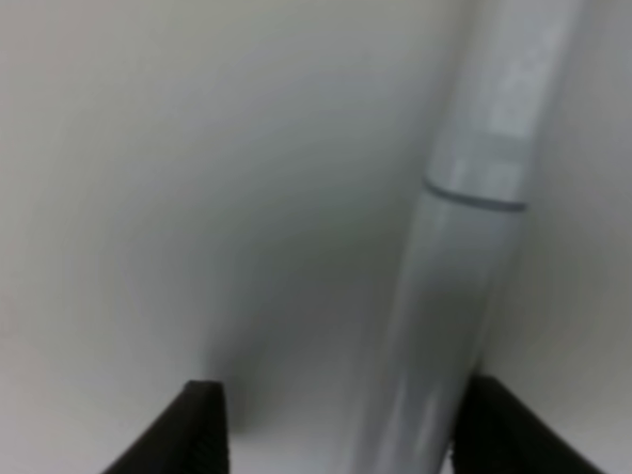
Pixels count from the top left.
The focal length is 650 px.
- the marker at (x=463, y=259) z distance from camera (inches): 4.1
- the point at (x=272, y=17) camera range (inches): 3.8
- the point at (x=427, y=407) distance from viewpoint (inches): 4.4
- the point at (x=586, y=307) camera range (inches): 4.4
